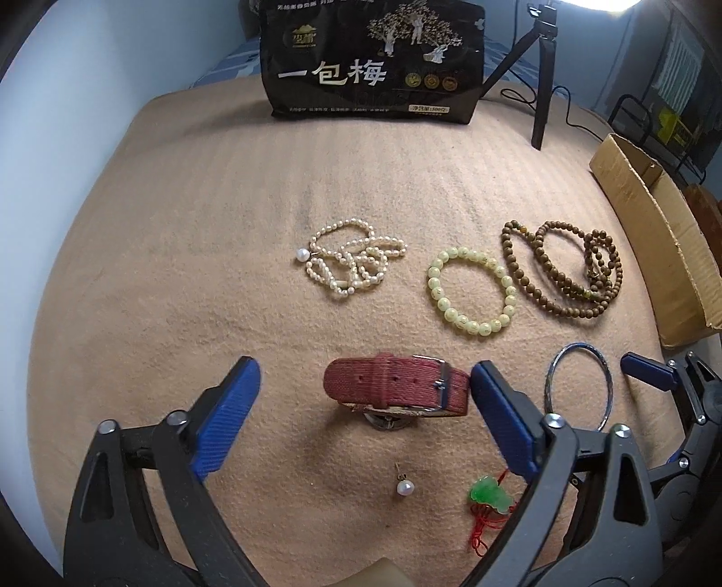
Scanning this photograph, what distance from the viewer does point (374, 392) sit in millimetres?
94

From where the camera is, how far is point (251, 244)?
0.596 feet

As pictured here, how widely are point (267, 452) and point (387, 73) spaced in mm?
334

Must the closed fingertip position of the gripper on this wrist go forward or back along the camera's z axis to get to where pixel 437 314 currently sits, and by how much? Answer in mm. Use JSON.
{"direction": "forward", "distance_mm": 30}

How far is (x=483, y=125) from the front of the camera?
0.275 meters

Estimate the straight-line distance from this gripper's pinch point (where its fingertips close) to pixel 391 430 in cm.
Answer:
4.3

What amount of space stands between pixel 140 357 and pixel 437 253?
21.7 cm

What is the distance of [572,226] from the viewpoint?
0.190 m

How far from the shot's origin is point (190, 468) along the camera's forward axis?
50 millimetres

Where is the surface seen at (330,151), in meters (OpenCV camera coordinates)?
(-0.029, -0.121, 0.231)

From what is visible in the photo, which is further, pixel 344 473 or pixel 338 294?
pixel 338 294

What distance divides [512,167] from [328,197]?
189 millimetres

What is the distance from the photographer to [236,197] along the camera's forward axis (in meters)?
0.204

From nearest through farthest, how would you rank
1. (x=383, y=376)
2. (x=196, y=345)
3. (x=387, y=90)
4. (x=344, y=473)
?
(x=383, y=376)
(x=344, y=473)
(x=196, y=345)
(x=387, y=90)

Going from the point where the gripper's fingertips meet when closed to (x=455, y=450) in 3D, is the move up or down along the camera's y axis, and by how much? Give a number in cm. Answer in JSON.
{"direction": "down", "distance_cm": 5.4}

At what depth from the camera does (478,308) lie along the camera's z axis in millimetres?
162

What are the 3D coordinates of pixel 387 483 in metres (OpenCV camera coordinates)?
(0.013, 0.102, 0.117)

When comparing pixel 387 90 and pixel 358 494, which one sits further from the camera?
pixel 387 90

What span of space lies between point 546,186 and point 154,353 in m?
0.364

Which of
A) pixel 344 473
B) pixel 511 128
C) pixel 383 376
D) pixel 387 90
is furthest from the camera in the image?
pixel 511 128

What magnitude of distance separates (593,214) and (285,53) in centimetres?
36.0

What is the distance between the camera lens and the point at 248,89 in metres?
0.314

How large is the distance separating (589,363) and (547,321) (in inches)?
1.92

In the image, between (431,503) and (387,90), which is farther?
(387,90)

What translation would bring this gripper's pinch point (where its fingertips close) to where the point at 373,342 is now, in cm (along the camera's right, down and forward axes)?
(0.7, -0.3, 2.2)

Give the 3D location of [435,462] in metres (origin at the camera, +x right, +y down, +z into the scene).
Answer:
(0.039, 0.093, 0.122)

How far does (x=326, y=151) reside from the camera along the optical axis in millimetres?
232
